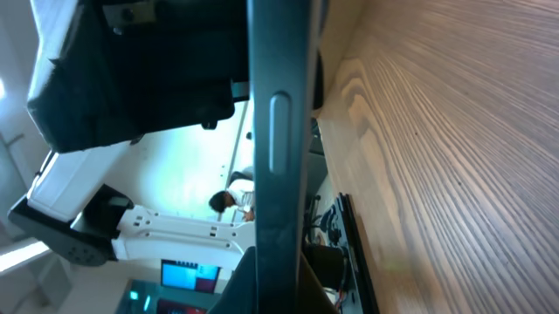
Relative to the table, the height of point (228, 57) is 247 mm.
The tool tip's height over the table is 211 mm.
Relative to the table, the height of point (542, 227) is 0 mm.
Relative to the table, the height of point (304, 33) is 227 mm.
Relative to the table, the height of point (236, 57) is 242 mm.
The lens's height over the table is 233 mm.
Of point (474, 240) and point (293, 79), point (474, 240) is lower.
